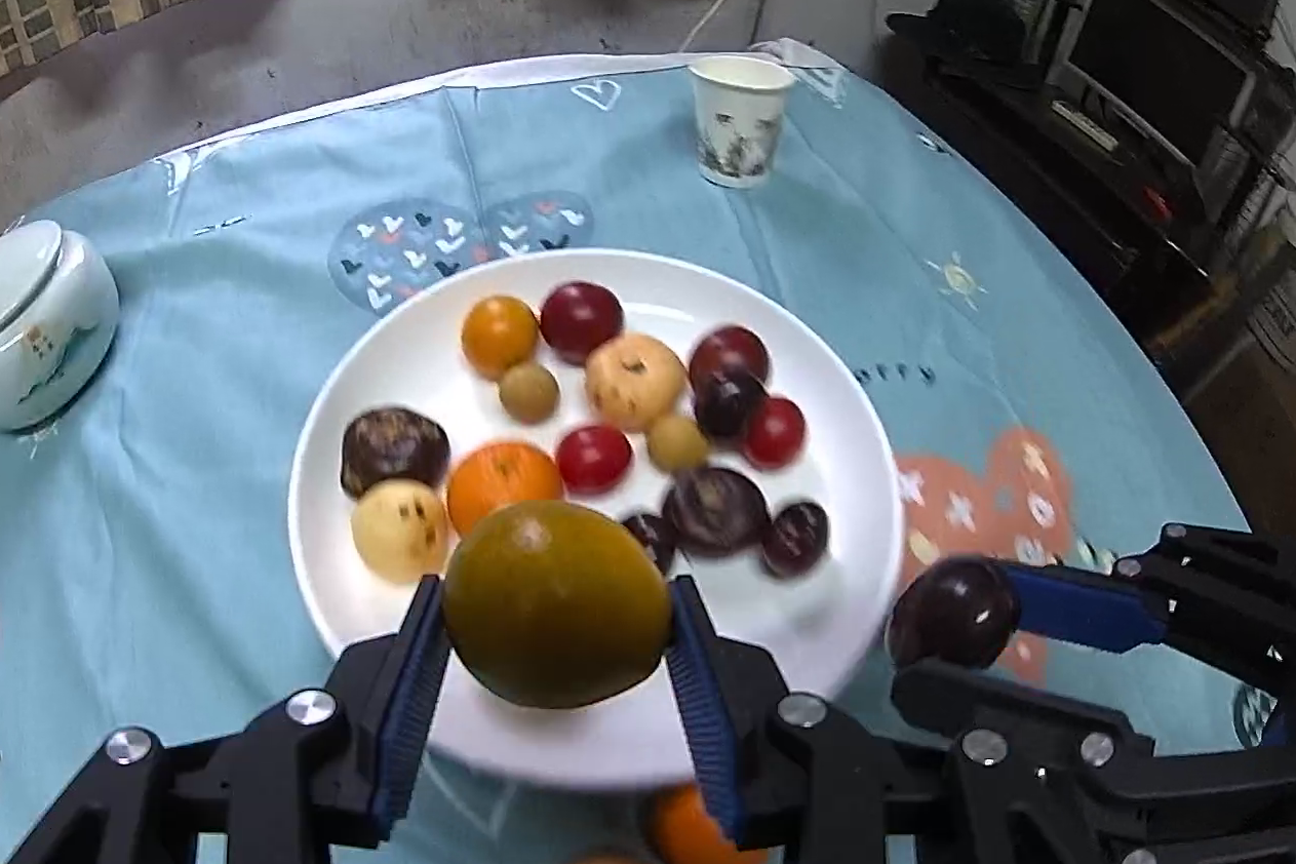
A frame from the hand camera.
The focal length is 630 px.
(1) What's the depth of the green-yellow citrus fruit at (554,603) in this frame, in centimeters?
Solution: About 10.1 cm.
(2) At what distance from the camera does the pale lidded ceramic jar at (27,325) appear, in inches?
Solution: About 10.2 in.
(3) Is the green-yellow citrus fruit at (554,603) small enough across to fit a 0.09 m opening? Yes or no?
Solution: Yes.
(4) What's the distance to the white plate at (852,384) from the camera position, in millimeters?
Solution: About 268 mm.
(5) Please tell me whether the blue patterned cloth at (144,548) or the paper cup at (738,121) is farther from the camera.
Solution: The paper cup.
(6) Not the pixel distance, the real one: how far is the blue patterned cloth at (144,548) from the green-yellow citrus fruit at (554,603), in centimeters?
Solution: About 24.9 cm.
